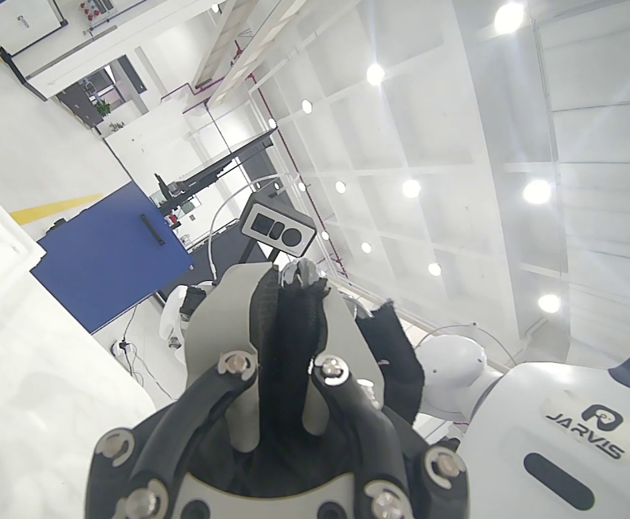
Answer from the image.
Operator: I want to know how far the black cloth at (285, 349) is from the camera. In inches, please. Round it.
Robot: 4
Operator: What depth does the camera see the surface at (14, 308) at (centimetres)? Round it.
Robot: 37
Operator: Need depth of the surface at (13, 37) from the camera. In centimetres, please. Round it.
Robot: 326
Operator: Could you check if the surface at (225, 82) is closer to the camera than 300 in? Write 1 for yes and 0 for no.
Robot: 1
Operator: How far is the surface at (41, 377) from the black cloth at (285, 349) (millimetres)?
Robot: 418
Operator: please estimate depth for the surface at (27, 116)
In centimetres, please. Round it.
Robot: 314
